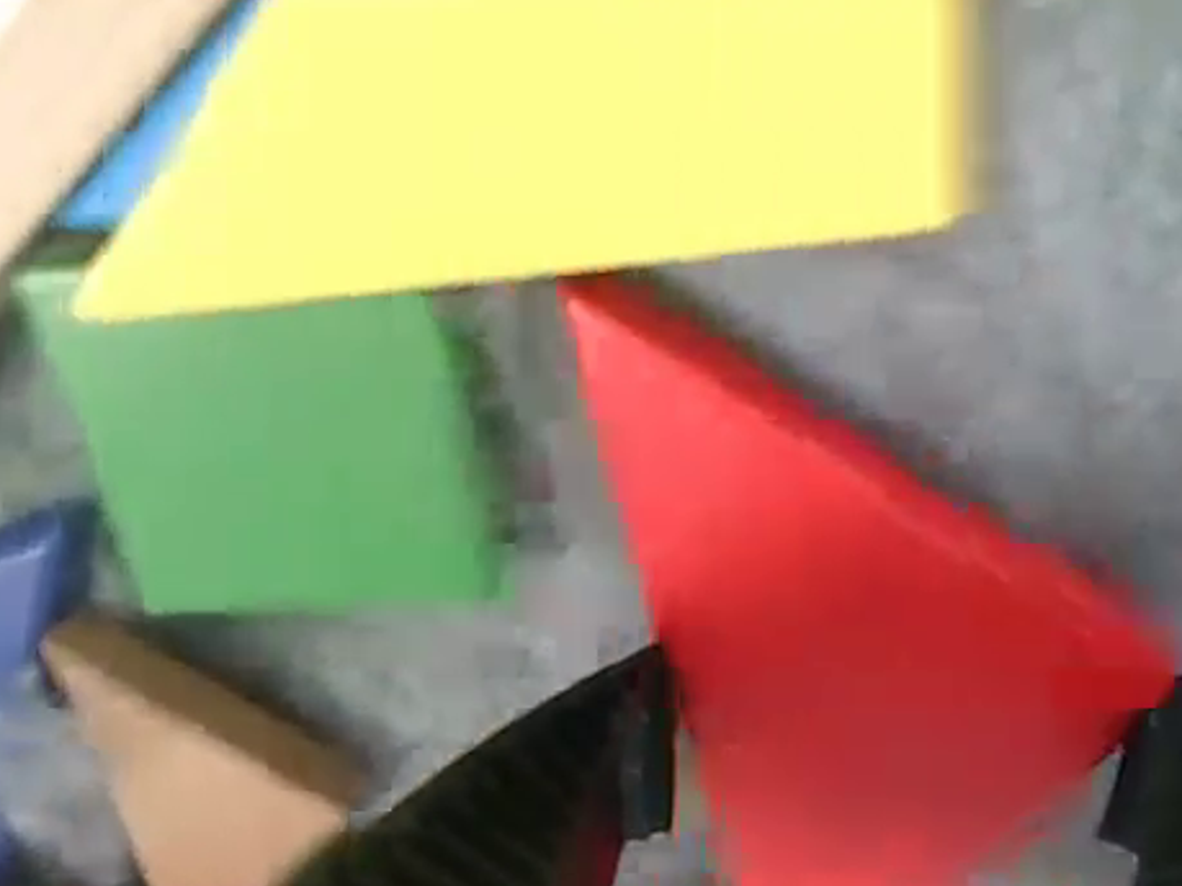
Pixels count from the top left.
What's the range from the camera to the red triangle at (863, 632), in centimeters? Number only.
10.9

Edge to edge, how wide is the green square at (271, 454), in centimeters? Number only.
3.6

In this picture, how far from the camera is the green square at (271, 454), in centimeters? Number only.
10.7

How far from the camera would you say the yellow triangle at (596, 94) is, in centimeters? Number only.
8.8

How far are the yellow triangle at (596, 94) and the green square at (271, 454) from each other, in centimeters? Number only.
4.6

